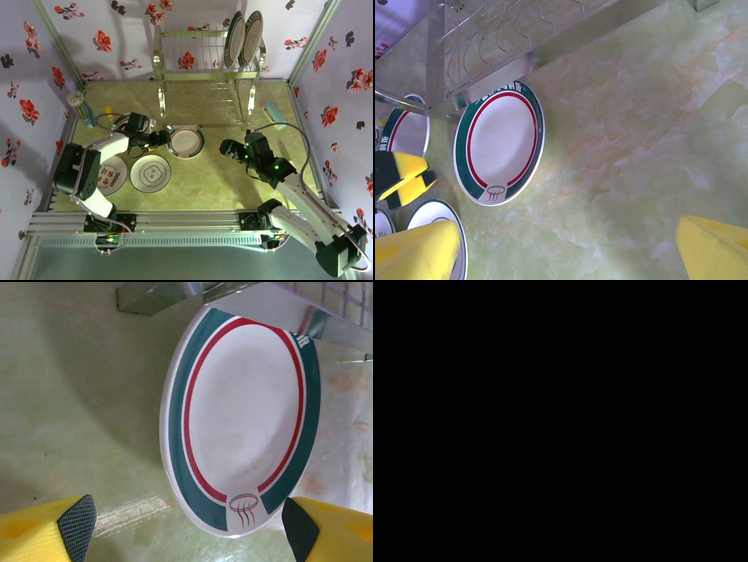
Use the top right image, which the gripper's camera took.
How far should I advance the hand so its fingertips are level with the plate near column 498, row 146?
approximately 23.1 cm
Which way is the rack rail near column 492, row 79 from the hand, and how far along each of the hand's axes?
left: 8.9 cm, then up: 2.4 cm, then forward: 21.4 cm
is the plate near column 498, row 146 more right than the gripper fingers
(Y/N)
N
